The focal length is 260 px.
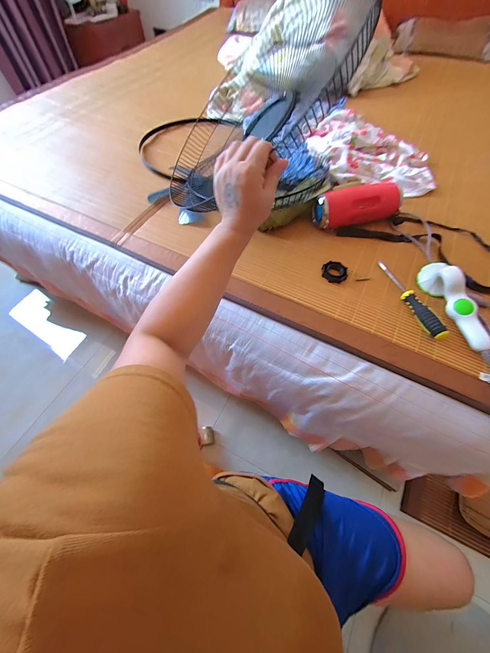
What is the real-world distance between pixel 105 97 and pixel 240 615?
1.464 meters

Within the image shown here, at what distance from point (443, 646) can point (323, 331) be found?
2.991 feet

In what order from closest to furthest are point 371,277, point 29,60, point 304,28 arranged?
point 371,277, point 304,28, point 29,60

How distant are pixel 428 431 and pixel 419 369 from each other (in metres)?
0.114

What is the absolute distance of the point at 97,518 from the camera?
120mm

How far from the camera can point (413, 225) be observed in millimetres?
634

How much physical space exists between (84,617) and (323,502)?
1.554ft

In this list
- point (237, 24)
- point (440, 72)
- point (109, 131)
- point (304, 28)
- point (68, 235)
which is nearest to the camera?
point (68, 235)

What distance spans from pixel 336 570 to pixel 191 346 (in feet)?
1.418

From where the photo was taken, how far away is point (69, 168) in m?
0.752

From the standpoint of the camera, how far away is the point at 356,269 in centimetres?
56.1

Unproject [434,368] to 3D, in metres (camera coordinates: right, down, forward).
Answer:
(0.329, 0.073, 0.445)

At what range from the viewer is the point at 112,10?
1645 millimetres

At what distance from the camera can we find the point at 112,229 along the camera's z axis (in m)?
0.635

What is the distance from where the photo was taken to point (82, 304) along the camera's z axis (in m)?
0.883

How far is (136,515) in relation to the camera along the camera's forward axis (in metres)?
0.131

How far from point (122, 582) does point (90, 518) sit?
0.032 metres

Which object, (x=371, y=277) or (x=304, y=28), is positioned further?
(x=304, y=28)

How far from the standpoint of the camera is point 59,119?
892mm

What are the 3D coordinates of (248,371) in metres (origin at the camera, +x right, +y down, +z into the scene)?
(0.008, 0.101, 0.572)

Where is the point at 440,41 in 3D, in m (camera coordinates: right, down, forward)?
(0.951, -1.387, 1.248)

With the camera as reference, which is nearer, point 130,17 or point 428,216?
point 428,216

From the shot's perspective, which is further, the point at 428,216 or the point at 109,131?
the point at 109,131
